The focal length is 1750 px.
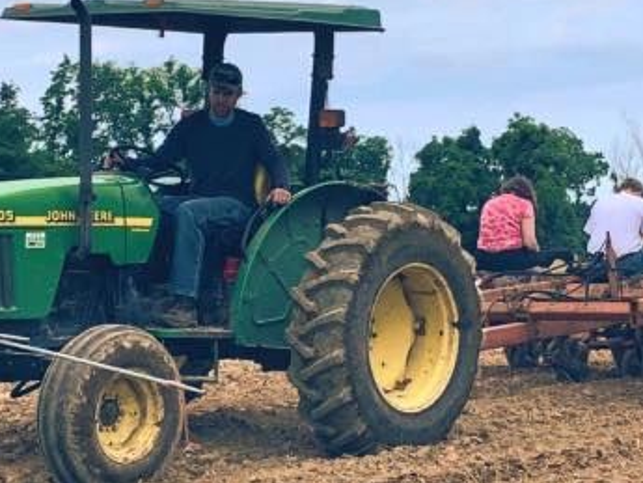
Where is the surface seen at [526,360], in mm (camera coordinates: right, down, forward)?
(1752, 1019, 14922)

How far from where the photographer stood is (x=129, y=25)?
10288mm

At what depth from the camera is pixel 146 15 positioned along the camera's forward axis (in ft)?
32.6

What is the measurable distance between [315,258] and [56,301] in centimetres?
144

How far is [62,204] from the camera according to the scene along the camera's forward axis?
9.50 m

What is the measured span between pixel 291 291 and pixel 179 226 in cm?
73

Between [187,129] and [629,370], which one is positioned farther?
[629,370]

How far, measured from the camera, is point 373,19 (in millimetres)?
10294

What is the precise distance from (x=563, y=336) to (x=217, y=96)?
155 inches

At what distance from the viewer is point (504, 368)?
1510 cm

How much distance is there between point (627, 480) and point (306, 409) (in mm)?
1840

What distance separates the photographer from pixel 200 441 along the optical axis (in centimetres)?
1085

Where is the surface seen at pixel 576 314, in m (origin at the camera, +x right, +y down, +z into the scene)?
(1.77, 0.50, 12.07)

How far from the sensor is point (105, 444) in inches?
352

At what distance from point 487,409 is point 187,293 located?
3311mm

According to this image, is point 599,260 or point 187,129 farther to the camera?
point 599,260

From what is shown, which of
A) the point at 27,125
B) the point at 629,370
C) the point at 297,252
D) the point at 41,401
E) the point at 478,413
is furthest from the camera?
the point at 27,125

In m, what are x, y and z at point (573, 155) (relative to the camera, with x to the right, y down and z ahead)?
(5.73, -1.95, 39.69)

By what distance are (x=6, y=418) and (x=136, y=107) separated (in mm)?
2267

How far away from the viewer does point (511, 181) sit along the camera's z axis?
14646 millimetres

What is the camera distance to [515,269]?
14672mm

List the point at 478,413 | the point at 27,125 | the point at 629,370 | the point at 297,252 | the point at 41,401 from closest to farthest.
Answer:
the point at 41,401 < the point at 297,252 < the point at 478,413 < the point at 629,370 < the point at 27,125

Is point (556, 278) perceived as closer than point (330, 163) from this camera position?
No
